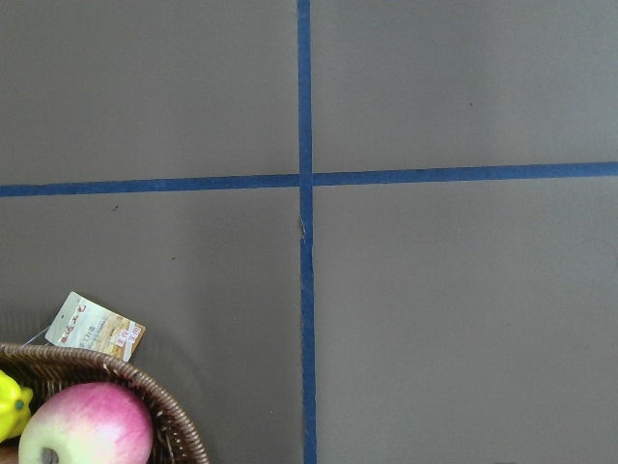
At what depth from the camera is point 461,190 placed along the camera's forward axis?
0.338 m

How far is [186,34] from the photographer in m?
0.366

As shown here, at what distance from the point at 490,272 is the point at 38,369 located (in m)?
0.358

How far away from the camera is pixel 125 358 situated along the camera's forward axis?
0.359 metres

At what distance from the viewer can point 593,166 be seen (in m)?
0.327

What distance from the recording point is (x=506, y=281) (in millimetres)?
333

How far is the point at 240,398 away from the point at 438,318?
0.550ft

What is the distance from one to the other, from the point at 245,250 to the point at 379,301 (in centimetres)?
11.2

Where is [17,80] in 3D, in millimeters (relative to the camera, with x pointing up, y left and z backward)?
(129, 252, -384)

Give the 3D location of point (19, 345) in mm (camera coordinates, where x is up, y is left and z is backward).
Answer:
(-85, 214, -328)

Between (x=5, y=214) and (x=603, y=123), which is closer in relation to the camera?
(x=603, y=123)

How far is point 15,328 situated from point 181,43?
0.277 meters

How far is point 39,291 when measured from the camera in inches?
14.86

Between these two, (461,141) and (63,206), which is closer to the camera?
(461,141)

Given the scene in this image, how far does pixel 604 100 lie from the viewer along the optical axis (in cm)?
32.6

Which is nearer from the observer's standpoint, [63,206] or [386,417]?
[386,417]

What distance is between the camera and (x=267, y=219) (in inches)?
13.98

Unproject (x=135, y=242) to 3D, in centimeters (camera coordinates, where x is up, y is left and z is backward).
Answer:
(-1.0, 14.4, -36.8)

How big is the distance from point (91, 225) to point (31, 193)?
62 mm

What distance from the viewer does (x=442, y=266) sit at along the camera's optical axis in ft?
1.110

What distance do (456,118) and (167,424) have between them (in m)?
0.320
